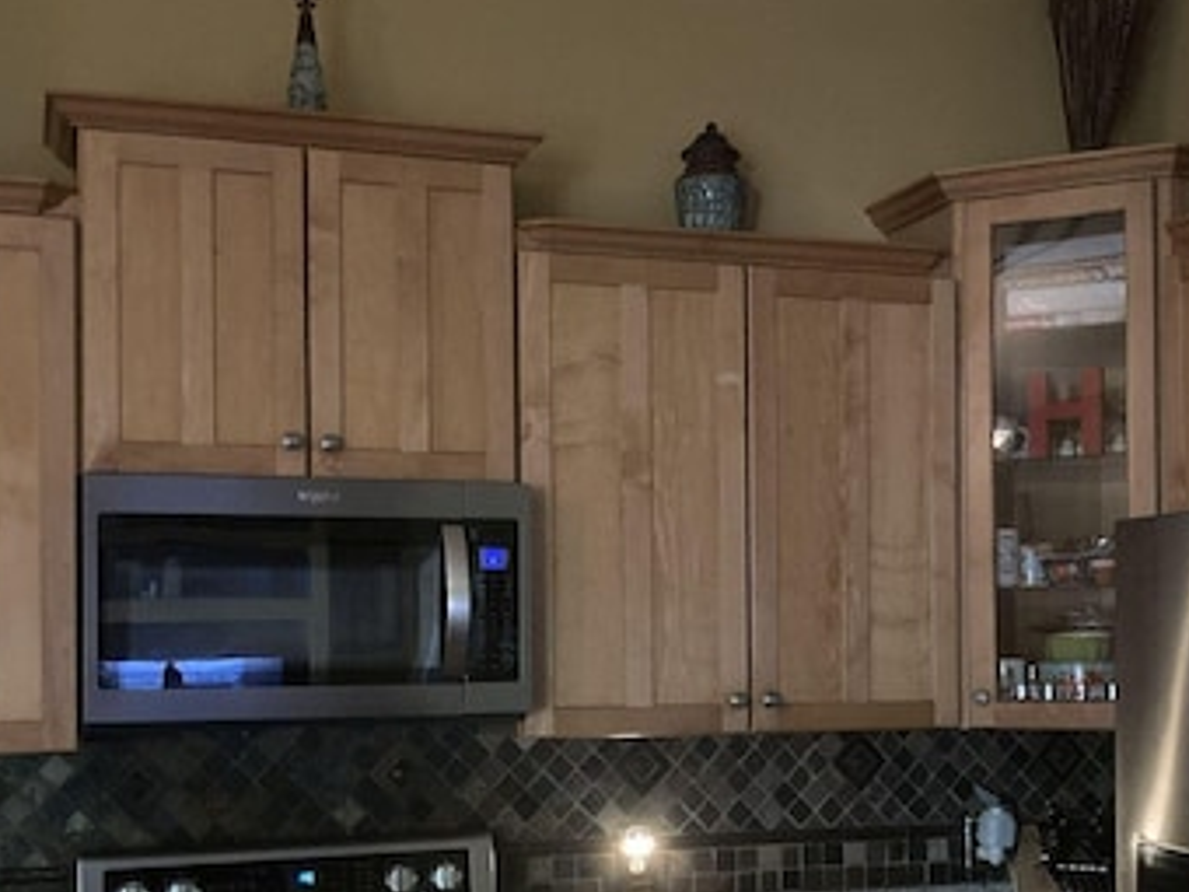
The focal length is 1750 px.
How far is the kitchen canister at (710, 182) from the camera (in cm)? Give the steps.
Opposite edges: (710, 121), (710, 231)
Physical size ≈ 22.1 cm
Apparent size = 231 − 121 = 110 px
Distance = focal length × physical size ÷ apparent size = 1750 × 22.1 ÷ 110 = 351.6 cm
